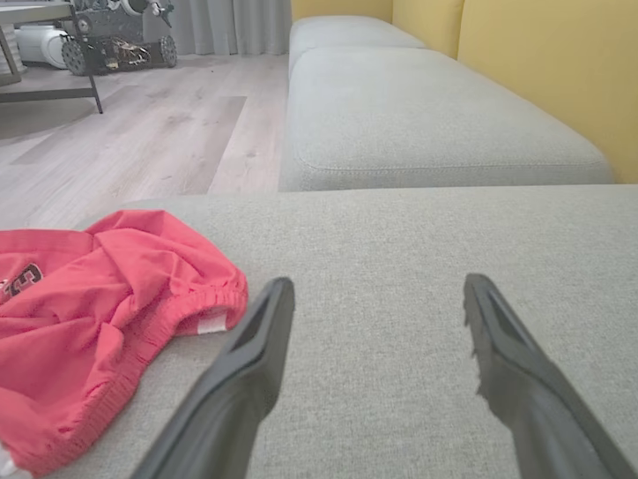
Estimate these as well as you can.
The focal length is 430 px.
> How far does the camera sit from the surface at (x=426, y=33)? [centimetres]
188.2 centimetres
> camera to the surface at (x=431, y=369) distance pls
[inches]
10.0 inches
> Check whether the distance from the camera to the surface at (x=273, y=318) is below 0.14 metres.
Yes
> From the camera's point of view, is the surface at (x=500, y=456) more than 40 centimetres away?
No
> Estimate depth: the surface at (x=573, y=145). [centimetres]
69.3 centimetres
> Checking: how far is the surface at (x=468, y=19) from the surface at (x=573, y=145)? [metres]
0.954 metres
